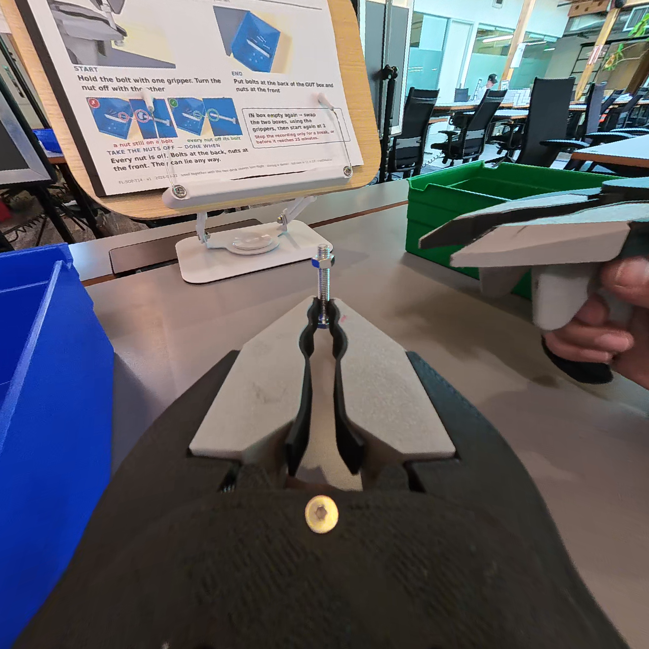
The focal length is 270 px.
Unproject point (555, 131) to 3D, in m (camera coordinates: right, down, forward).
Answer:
(1.582, -1.319, 1.862)

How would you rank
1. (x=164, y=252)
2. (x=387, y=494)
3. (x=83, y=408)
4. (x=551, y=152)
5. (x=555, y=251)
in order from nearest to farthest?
(x=387, y=494), (x=555, y=251), (x=83, y=408), (x=164, y=252), (x=551, y=152)

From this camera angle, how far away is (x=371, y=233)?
1.597 ft

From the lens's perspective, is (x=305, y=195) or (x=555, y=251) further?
(x=305, y=195)

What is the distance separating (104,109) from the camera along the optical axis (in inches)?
9.38

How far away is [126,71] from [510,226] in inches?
13.34

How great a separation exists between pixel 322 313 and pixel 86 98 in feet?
0.959

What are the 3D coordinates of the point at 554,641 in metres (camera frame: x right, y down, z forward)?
(0.032, 0.043, 0.037)

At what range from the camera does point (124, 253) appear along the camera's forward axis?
43.3 centimetres

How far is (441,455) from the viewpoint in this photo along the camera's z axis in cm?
6.4

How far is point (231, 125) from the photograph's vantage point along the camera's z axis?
0.284m

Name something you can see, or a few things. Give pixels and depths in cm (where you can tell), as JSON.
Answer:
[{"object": "grey table", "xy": [541, 433], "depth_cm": 19.6}, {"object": "blue bin", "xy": [52, 351], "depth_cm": 13.9}, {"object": "bolt", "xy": [323, 281], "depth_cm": 13.3}, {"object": "green bin", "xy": [491, 189]}]

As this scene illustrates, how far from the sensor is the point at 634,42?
4.768m

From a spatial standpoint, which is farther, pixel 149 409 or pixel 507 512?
pixel 149 409

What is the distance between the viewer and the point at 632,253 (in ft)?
0.372

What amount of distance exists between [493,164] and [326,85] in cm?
469.6

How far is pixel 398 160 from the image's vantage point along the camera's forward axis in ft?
9.349
